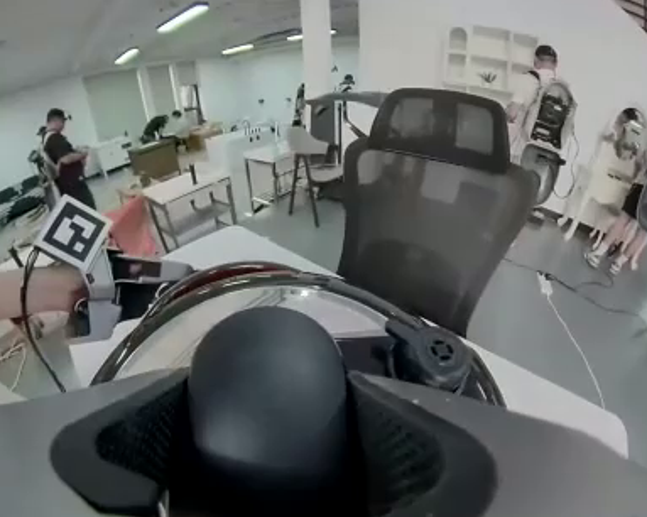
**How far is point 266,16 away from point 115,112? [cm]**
I'd say 396.7 cm.

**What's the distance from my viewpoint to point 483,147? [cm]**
Depth: 54.9 cm.

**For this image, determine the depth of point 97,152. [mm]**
That's 3770 mm.

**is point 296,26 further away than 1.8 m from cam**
Yes.

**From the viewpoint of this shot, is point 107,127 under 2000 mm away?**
No.

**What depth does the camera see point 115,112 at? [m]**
4.097 m from the camera.

